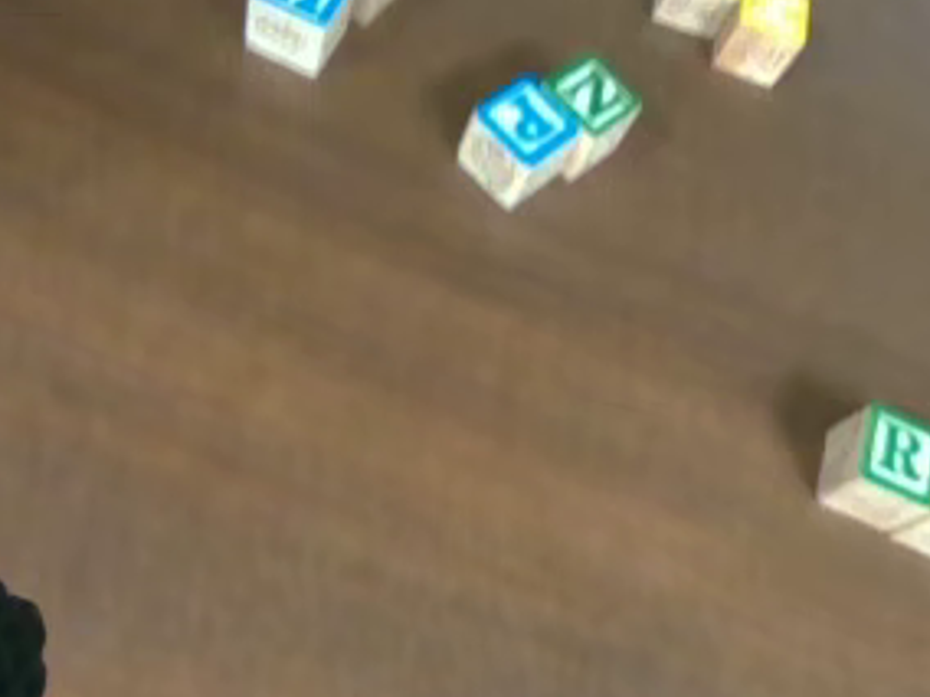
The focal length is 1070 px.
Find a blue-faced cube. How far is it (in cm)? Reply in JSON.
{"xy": [515, 142], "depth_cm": 38.1}
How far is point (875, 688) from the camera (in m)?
0.36
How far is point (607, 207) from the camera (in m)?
0.42
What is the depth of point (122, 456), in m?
0.32
